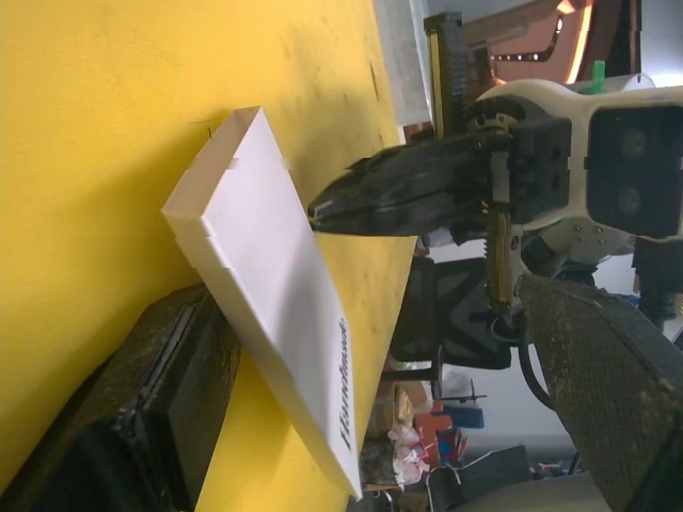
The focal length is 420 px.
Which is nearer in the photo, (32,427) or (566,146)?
(32,427)

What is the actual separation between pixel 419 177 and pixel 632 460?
9.9 centimetres

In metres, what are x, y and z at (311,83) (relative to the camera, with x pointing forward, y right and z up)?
(0.191, -0.014, 0.076)

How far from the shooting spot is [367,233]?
0.451 ft

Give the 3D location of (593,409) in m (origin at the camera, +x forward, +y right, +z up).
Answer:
(0.071, 0.043, -0.027)

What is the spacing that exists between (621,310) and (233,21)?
0.127m

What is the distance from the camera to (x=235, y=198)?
76 millimetres

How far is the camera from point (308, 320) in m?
0.106

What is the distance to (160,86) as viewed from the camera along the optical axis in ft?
0.296

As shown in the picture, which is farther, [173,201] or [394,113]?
[394,113]

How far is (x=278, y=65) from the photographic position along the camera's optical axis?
0.158 meters

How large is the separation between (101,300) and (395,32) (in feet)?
1.346

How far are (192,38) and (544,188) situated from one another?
5.08 inches

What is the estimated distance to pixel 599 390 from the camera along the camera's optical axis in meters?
0.070

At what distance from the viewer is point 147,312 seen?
0.074 meters

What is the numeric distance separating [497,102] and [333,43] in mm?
113

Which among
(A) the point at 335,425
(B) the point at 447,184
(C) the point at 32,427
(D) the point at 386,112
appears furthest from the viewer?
(D) the point at 386,112

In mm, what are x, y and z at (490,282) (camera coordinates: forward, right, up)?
(181, 65, -13)

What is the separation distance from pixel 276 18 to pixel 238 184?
0.380 feet

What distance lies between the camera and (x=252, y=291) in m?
0.075

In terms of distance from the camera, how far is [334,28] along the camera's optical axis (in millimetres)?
246

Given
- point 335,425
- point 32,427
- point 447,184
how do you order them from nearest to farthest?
point 32,427 → point 335,425 → point 447,184

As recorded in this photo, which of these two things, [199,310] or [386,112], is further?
[386,112]
